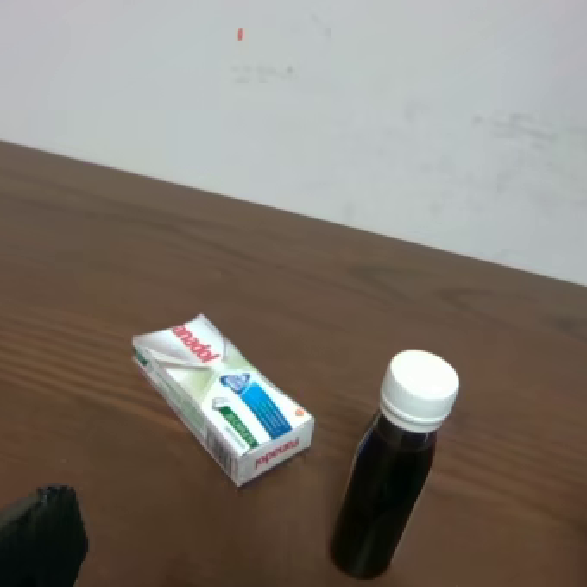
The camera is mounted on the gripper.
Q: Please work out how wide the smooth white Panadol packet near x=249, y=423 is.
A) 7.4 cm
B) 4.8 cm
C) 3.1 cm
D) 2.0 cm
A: B)
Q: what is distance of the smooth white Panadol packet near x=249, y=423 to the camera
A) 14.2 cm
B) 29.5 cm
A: B)
